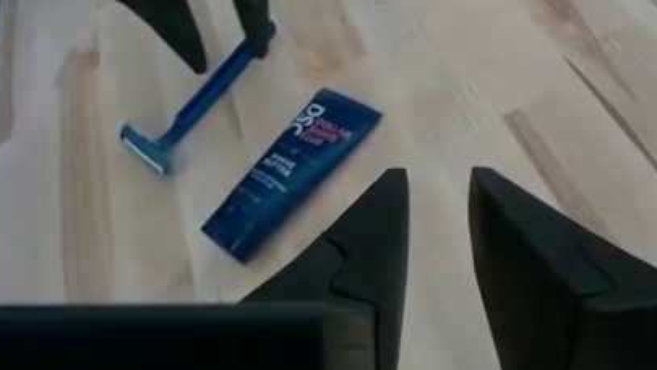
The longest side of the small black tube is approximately 10.0 centimeters.
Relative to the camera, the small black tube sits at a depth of 26.0 centimeters.
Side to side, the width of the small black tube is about 3.2 centimeters.
